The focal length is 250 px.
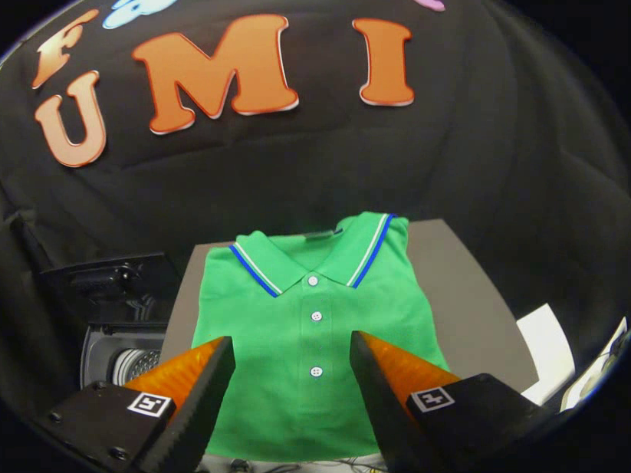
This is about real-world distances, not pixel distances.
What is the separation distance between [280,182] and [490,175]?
0.822 metres

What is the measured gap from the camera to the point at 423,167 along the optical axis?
722mm

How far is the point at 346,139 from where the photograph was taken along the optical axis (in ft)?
2.059

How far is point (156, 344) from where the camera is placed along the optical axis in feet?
1.580

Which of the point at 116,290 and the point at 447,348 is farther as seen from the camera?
the point at 116,290

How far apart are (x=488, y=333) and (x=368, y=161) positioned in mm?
605

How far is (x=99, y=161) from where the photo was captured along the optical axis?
498mm

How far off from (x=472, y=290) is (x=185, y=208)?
2.481 feet

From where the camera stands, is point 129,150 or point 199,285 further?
point 129,150

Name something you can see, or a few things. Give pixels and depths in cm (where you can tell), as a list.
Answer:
- perforated metal drum (136, 363): 48.2 cm
- grey table (461, 285): 28.1 cm
- washing machine (119, 339): 44.6 cm
- folded green polo shirt (311, 323)

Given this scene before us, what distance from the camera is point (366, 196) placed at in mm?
767

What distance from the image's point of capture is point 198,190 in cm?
65.1

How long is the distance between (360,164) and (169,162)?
549 mm

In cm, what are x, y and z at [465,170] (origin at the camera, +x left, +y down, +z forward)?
(-55.1, -27.0, 74.7)

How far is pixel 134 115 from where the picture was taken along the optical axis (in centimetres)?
44.6

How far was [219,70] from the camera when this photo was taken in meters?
0.429

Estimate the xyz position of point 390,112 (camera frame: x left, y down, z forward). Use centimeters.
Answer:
(-21.9, -39.3, 58.3)
